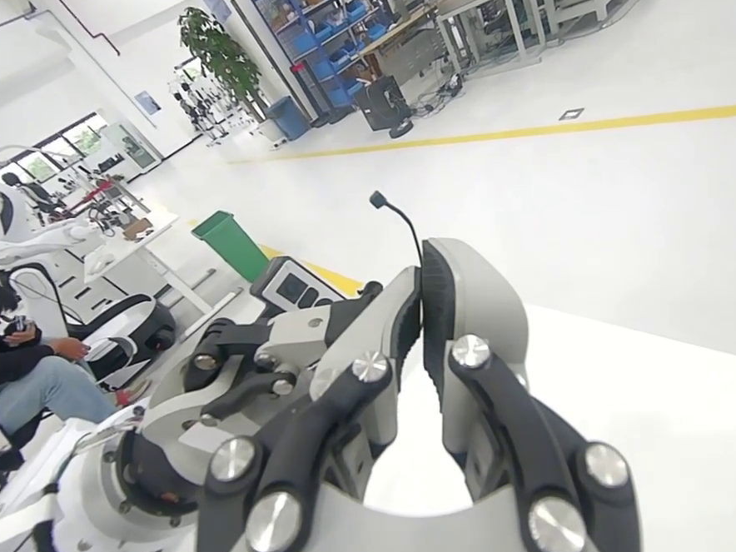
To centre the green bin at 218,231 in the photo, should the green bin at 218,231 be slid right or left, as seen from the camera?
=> right
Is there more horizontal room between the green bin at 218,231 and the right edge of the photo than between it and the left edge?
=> yes
